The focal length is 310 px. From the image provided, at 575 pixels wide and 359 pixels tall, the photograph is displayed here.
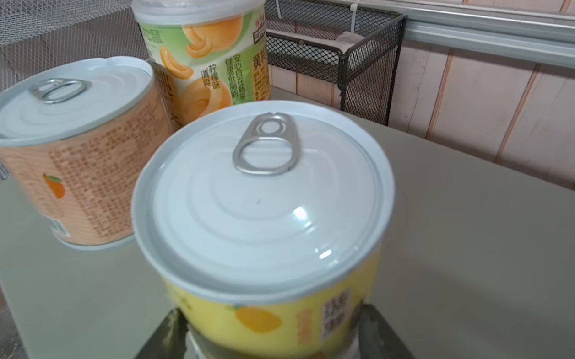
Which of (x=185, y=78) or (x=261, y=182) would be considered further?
(x=185, y=78)

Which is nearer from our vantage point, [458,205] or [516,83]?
[458,205]

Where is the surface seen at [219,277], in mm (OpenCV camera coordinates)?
(-14, 19, 65)

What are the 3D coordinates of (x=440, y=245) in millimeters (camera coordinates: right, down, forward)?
(68, 27, 144)

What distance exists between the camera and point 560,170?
330 mm

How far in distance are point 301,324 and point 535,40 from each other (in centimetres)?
31.0

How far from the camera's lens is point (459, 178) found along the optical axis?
17.1cm

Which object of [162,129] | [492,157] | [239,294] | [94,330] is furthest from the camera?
[492,157]

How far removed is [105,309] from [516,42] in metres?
0.343

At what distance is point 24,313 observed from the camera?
0.129m

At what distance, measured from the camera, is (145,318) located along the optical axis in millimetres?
126

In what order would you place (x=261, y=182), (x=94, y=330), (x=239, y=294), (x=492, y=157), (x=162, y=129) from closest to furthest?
(x=239, y=294) < (x=261, y=182) < (x=94, y=330) < (x=162, y=129) < (x=492, y=157)

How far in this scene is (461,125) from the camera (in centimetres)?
36.4

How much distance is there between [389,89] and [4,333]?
661 mm

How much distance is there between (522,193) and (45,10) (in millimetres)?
503

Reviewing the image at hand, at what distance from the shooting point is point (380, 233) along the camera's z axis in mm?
72

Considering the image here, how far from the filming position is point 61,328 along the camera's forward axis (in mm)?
124

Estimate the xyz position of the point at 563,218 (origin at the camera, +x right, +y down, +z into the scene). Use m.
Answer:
(0.126, 0.016, 0.151)

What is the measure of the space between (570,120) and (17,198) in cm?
45.0

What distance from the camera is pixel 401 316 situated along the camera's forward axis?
125mm

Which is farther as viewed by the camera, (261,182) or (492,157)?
(492,157)

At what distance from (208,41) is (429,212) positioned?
0.450 feet

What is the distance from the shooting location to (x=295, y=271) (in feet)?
0.215
